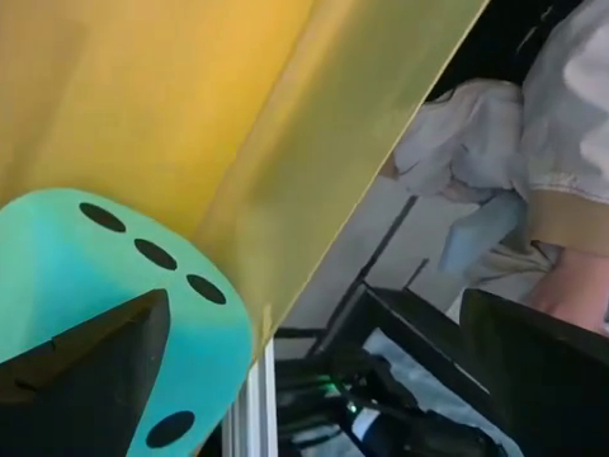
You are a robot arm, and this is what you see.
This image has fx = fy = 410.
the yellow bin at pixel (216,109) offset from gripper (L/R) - 1.5in left
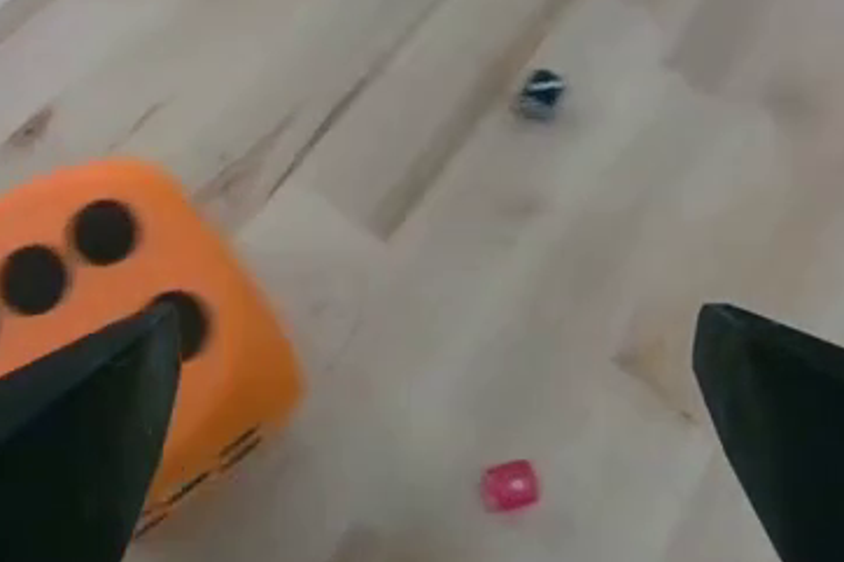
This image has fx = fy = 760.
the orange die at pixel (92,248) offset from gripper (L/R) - 3.0in left
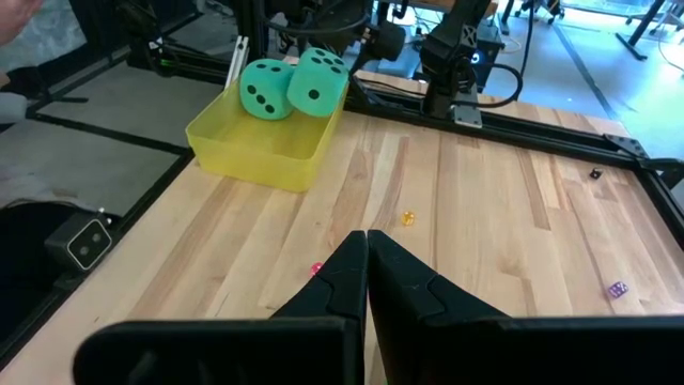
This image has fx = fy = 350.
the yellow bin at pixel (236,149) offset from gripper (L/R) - 5.9in left
